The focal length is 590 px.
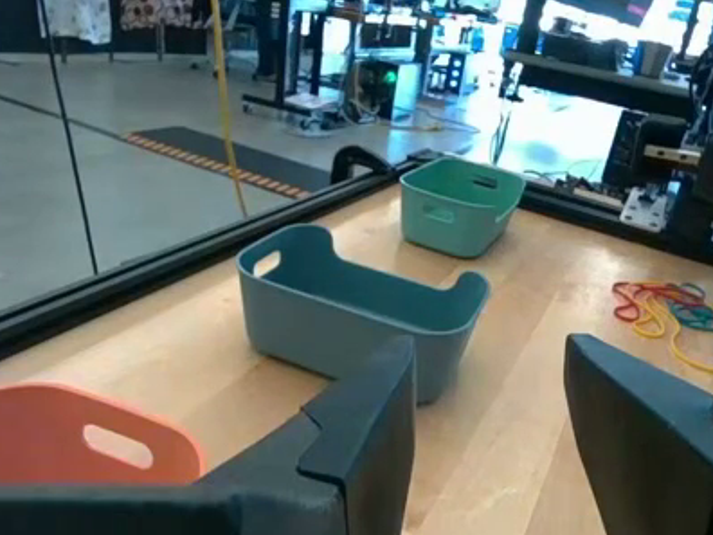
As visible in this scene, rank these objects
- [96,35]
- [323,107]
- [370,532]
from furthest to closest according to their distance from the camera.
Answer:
[96,35] > [323,107] > [370,532]

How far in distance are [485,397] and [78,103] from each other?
4372 mm

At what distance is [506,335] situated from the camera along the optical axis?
442 millimetres

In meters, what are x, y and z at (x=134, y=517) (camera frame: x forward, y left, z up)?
(0.037, 0.013, -0.015)

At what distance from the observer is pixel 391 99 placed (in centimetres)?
460.4

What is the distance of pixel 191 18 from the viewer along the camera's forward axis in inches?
212.27

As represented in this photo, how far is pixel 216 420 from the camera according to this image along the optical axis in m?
0.330

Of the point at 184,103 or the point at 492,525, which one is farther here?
the point at 184,103

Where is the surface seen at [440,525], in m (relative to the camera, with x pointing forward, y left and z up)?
(0.276, -0.040, -0.124)

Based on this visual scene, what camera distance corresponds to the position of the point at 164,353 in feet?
1.249

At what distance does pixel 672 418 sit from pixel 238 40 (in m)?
5.519

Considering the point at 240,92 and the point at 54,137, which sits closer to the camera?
the point at 54,137

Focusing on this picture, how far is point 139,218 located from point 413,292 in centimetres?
241.3

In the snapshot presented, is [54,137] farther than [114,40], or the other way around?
[114,40]

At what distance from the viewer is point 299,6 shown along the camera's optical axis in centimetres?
417.7

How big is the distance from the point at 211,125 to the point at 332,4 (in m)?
1.233

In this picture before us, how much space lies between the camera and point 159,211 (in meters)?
2.705

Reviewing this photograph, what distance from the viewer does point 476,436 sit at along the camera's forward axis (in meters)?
0.336

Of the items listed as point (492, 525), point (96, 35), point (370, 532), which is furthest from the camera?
point (96, 35)

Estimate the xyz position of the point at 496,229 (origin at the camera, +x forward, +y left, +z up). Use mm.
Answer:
(568, -139, 38)

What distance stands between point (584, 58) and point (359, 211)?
0.901 meters

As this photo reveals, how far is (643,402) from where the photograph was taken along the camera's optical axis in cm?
7.1

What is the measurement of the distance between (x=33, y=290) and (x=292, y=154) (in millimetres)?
1939
